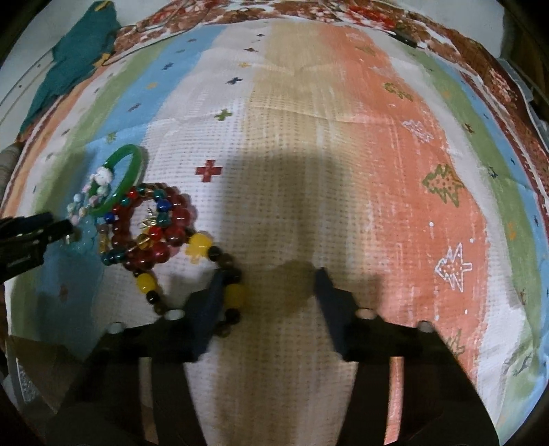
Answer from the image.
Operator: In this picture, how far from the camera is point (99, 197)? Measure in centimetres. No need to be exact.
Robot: about 14 cm
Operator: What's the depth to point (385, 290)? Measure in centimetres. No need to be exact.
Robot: about 11 cm
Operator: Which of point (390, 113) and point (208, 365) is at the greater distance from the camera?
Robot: point (390, 113)
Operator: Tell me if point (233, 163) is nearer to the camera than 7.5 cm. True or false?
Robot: false
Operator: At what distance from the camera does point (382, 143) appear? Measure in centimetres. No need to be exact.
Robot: about 15 cm
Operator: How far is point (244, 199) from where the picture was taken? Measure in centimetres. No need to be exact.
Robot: about 13 cm
